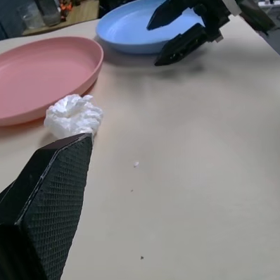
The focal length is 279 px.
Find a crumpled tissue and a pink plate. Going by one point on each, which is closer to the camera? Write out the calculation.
Crumpled tissue: pixel (74, 115), depth ≈ 26.8 cm
Pink plate: pixel (24, 82), depth ≈ 37.6 cm
Depths: 26.8 < 37.6
Closer: crumpled tissue
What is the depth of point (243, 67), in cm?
33.5
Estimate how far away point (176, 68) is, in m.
0.36
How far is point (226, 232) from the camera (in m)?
0.18
